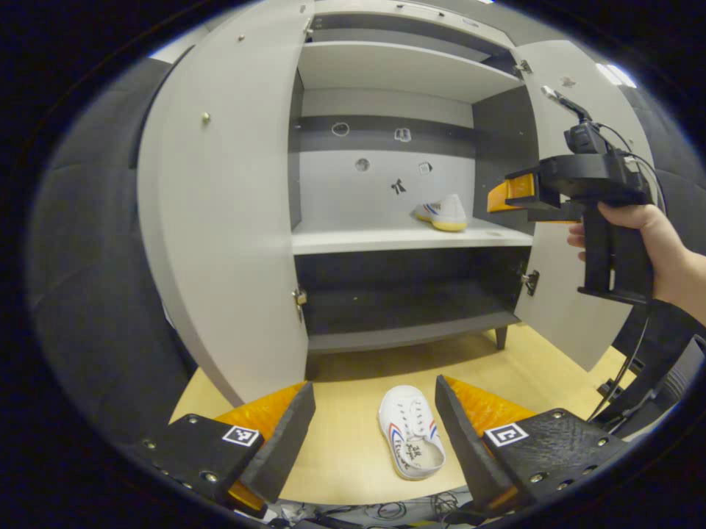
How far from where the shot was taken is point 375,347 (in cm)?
40.8

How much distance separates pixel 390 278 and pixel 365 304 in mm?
153

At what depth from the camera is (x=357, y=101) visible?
492 mm

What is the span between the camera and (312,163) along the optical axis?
0.557 meters

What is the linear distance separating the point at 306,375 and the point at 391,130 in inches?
28.46

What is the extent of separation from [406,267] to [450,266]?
0.475ft

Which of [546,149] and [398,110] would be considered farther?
[398,110]

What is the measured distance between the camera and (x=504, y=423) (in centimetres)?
6.7

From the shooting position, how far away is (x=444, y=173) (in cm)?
58.7

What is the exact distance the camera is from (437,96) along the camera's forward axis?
0.489 meters

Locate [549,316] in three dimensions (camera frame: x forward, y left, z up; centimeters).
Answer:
(34.3, -39.7, -12.0)

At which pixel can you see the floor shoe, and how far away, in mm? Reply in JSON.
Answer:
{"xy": [409, 433], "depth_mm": 266}

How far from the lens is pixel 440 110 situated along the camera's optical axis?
1.666 ft

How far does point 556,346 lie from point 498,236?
29.1 centimetres

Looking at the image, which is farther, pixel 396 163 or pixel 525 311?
pixel 396 163

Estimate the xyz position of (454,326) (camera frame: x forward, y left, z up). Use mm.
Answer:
(442, -209, -148)

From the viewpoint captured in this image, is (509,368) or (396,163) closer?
(509,368)

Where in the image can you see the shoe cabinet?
[404,235]

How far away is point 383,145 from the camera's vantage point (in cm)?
54.9
